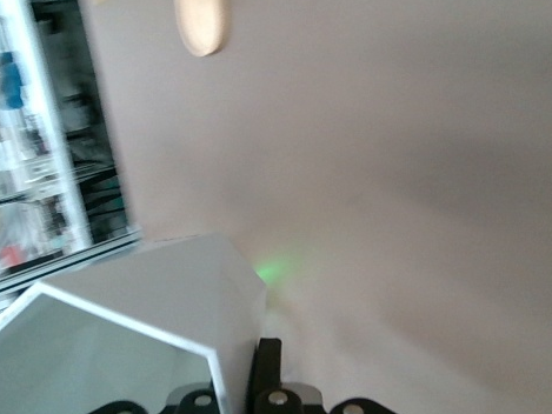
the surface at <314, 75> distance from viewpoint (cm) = 61.3
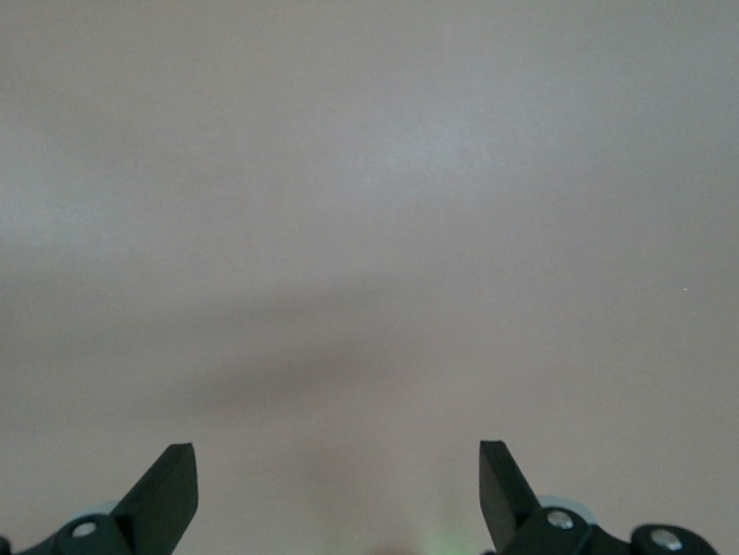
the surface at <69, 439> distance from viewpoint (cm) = 72.0
